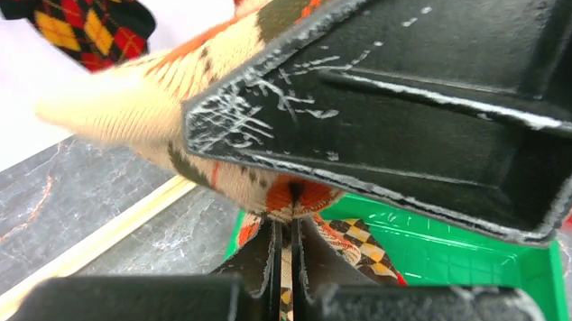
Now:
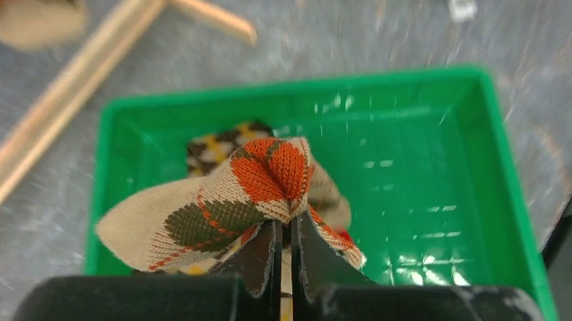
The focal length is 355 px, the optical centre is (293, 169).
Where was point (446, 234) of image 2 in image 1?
out of view
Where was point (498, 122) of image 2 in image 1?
[558, 281]
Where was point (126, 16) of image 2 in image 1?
hidden
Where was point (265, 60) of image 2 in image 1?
hidden
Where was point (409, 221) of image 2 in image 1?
out of view
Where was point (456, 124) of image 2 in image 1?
[518, 270]
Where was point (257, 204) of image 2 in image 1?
moved
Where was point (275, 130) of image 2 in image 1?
[370, 230]
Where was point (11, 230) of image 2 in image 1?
[146, 242]
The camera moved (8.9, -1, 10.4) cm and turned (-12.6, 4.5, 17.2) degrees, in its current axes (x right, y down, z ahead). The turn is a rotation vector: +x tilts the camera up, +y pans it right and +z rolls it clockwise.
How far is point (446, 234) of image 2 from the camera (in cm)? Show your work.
Match in image 1: out of view, so can't triangulate
Depth by eye: about 33.9 cm
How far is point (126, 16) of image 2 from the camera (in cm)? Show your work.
Match in image 1: hidden, so can't triangulate
Depth by eye: about 40.6 cm
